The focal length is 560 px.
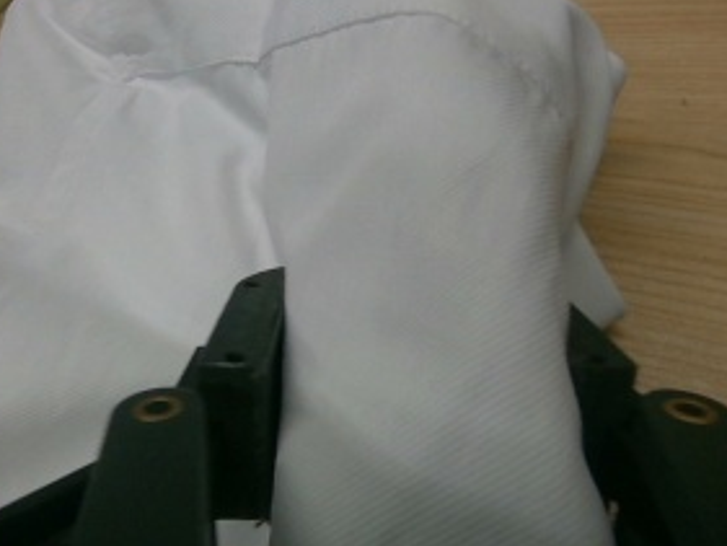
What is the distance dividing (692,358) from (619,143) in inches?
2.20

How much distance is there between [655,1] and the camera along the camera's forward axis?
15.9 cm

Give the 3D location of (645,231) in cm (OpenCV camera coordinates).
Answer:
(6.1, -0.9, 12.3)

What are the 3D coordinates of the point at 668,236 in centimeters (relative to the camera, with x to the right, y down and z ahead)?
(6.5, -0.8, 12.1)

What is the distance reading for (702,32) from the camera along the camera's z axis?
148mm

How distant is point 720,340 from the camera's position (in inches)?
4.23

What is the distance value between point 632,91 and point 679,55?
0.02 metres

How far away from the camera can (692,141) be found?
0.433 feet

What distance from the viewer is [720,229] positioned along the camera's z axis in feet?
0.39

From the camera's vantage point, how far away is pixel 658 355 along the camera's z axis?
10.9 cm

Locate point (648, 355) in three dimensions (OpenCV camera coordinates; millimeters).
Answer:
(55, 16, 110)

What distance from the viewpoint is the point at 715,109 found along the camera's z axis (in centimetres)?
13.5

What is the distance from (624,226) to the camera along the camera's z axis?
125 mm

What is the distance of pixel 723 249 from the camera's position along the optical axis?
0.12 meters
